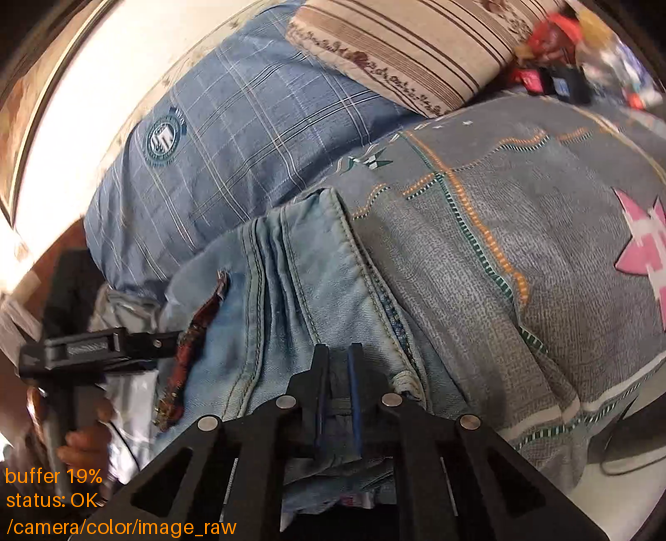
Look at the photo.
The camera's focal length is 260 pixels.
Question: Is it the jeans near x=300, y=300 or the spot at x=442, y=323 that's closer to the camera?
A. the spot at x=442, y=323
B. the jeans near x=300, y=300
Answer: A. the spot at x=442, y=323

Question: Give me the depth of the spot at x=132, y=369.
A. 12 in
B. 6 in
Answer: B. 6 in

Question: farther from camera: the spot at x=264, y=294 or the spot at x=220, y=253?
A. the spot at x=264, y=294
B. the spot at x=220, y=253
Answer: B. the spot at x=220, y=253

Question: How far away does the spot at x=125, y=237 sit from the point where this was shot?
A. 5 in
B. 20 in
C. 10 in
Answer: B. 20 in

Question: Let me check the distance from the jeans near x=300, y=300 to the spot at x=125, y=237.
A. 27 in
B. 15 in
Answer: A. 27 in

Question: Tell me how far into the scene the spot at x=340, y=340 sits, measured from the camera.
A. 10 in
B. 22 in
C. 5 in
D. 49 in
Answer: C. 5 in

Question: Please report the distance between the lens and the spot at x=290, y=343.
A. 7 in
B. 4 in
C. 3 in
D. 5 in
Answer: D. 5 in

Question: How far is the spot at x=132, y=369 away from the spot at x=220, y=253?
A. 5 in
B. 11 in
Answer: A. 5 in

